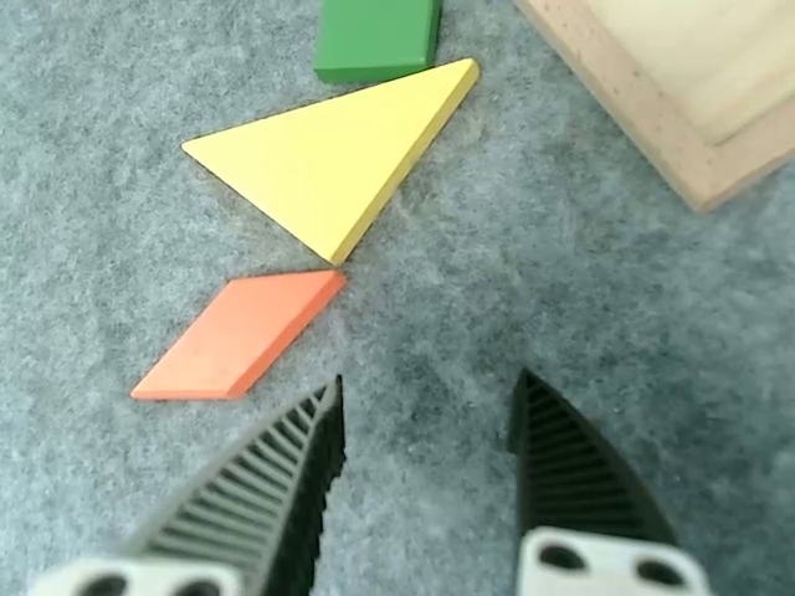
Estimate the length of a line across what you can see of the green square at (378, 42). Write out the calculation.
Physical size ≈ 3.7 cm
Opposite edges: (316, 42), (437, 42)
Size in pixels = 437 - 316 = 121 px
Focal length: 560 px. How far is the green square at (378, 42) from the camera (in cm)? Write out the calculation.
Depth = focal length × physical size / size in pixels = 560 × 3.7 / 121 = 17.1 cm
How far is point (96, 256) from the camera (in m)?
0.197
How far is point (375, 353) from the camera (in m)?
0.157
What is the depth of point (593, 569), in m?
0.075
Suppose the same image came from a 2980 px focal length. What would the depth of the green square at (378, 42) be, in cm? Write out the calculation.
Depth = focal length × physical size / size in pixels = 2980 × 3.7 / 121 = 91.1 cm
